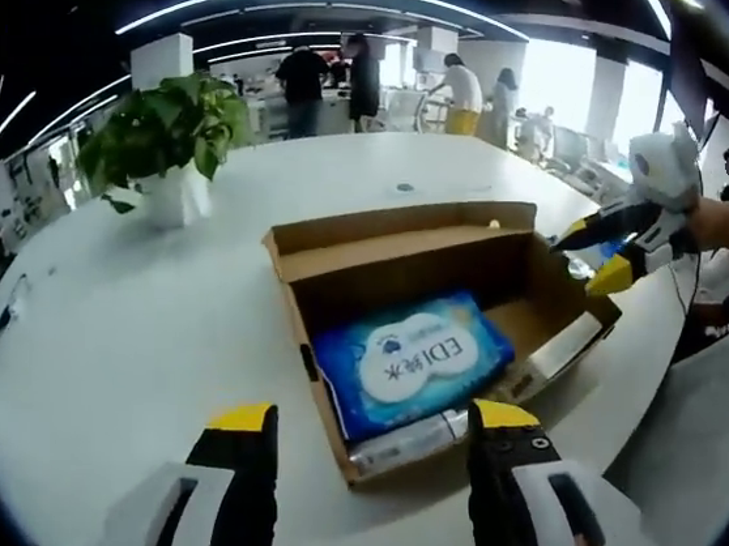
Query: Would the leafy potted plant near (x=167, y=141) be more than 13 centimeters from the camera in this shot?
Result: Yes.
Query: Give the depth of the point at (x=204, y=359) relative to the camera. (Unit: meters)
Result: Around 0.25 meters.
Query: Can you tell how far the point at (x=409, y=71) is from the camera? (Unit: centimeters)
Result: Around 304 centimeters.
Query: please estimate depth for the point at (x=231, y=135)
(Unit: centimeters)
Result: Around 45 centimeters.
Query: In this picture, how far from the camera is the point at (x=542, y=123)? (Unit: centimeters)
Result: Around 300 centimeters.
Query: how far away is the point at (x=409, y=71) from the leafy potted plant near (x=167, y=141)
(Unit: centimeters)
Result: Around 387 centimeters.
